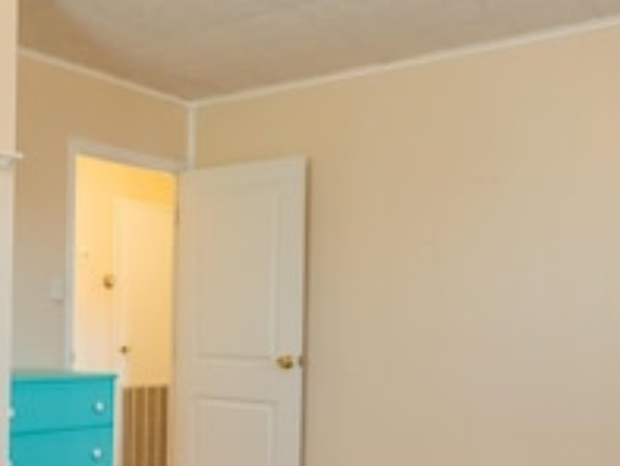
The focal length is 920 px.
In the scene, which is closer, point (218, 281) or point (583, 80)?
point (583, 80)

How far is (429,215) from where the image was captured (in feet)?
14.0

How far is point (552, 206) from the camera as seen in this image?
13.1 feet

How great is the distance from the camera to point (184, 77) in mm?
4570

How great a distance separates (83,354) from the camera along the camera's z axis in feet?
18.8

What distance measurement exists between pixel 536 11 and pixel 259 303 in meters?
1.78

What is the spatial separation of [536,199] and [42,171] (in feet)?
7.09

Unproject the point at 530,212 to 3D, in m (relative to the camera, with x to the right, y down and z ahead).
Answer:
(0.87, -0.07, 4.03)

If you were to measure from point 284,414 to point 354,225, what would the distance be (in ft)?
3.15

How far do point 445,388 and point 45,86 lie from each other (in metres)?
2.27

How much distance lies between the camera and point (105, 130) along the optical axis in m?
4.52

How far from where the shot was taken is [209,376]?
471cm

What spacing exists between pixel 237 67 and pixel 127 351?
2.39 metres

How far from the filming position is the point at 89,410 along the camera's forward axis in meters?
3.55

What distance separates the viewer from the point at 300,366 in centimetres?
444

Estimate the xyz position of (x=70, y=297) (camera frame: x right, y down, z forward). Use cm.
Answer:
(-116, 31, 433)

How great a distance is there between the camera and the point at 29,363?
4.10 meters

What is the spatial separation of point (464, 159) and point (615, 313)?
91 cm

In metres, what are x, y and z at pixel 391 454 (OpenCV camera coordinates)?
(0.35, 1.02, 4.23)
